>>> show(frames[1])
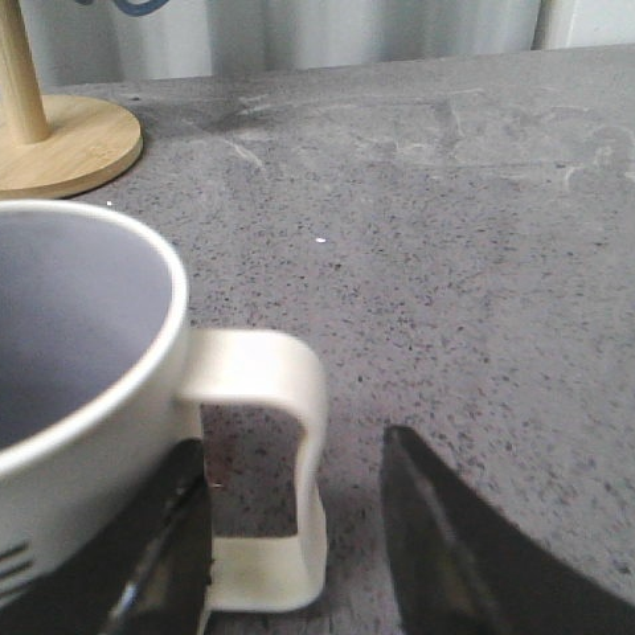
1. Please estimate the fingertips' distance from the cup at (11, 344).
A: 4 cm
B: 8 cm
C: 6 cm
B
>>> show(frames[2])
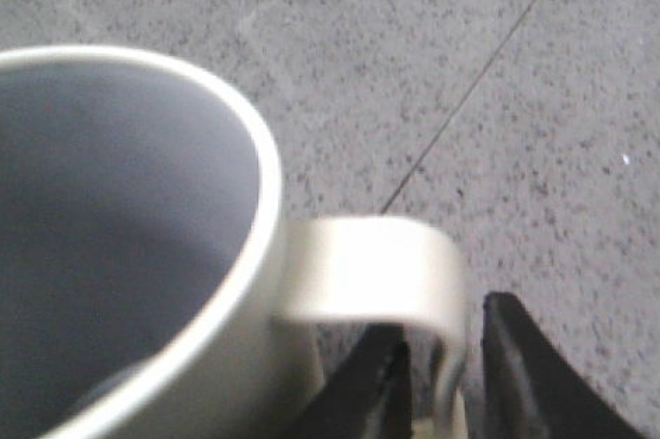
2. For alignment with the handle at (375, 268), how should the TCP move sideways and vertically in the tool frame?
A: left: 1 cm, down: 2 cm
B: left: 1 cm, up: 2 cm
B
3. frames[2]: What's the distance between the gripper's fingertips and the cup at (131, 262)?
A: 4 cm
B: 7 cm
B
